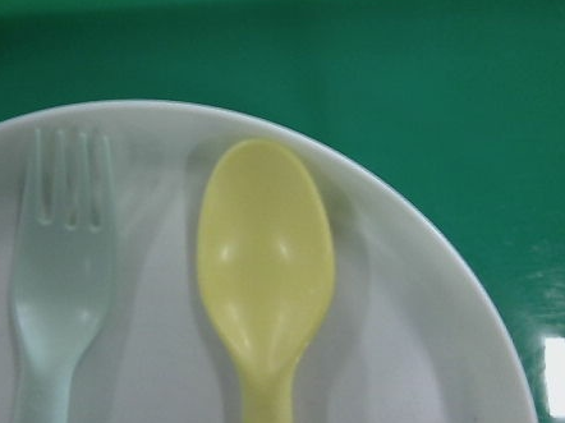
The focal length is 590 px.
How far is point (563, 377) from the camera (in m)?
0.156
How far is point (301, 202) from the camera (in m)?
0.142
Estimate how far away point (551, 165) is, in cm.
15.6
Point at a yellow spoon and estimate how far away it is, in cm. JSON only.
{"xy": [263, 262], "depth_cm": 14.3}
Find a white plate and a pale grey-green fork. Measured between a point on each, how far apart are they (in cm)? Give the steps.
White plate: pixel (404, 376), depth ≈ 15.0 cm
Pale grey-green fork: pixel (61, 276), depth ≈ 14.7 cm
Gap across the image ≈ 8.9 cm
Depth gap = 15.0 - 14.7 = 0.3 cm
Total distance = sqrt(gap across the image^2 + depth gap^2) = sqrt(8.9^2 + 0.3^2) = 8.9 cm
